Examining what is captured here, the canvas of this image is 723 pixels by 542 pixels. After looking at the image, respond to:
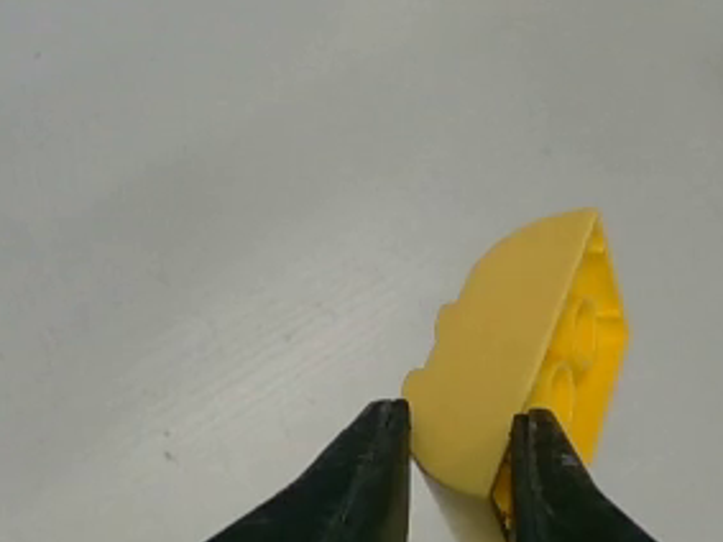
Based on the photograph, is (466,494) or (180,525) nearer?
(466,494)

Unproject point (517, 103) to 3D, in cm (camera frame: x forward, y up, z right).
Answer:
(43.0, 7.2, 6.8)

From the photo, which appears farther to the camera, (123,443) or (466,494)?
(123,443)

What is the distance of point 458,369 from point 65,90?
9.88 inches

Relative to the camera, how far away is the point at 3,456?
1.034ft

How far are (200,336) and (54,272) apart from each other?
5.1cm

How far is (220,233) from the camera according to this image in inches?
14.30

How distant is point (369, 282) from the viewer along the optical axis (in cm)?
37.8

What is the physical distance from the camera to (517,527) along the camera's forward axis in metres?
0.114

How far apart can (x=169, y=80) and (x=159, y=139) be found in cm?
2.4

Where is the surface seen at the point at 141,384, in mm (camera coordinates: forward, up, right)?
(337, -37, -71)

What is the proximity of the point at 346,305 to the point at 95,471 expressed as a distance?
10.4cm

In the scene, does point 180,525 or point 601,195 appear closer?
point 180,525

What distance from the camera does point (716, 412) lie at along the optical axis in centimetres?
41.5

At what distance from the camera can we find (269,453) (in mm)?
343

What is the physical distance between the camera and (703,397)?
416mm

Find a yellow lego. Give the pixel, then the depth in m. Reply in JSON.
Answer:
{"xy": [540, 328], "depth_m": 0.151}

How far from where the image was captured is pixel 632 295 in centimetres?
42.0
